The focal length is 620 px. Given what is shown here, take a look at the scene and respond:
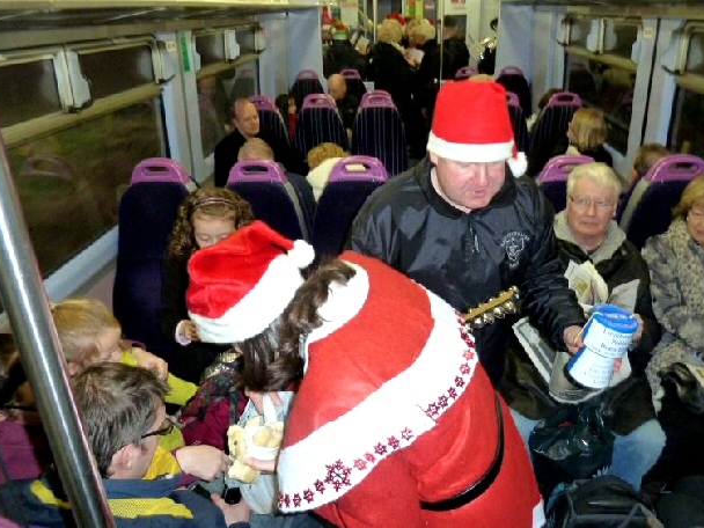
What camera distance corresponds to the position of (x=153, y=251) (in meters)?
2.92

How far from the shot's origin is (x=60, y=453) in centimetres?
59

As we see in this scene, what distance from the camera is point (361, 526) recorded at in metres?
1.09

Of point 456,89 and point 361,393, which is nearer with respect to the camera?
point 361,393

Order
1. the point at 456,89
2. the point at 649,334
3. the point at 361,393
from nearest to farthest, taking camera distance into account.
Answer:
the point at 361,393
the point at 456,89
the point at 649,334

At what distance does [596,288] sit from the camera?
7.08 feet

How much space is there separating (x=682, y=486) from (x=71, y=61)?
3.07 metres

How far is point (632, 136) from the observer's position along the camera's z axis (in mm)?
4941

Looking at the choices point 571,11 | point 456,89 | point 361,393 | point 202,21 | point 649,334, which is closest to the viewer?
point 361,393

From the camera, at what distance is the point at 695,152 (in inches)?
166

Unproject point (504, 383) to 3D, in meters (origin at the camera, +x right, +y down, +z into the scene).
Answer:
(0.57, 0.44, 2.29)

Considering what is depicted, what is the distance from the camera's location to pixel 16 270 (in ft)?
1.68

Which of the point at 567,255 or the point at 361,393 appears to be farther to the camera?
the point at 567,255

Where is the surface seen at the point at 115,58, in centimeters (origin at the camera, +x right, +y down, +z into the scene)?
(-138, -120, 361)

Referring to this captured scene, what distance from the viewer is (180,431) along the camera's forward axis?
6.08 feet

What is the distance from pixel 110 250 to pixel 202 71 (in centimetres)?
241

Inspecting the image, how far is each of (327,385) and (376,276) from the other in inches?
9.8

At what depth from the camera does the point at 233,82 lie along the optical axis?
724cm

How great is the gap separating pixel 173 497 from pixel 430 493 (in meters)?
0.66

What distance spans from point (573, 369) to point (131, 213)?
83.8 inches

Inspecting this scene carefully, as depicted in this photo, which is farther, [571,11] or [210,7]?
[571,11]

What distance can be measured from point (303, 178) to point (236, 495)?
7.36ft

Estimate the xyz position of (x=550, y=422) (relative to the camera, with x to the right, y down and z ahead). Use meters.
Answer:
(0.69, 0.55, 2.14)
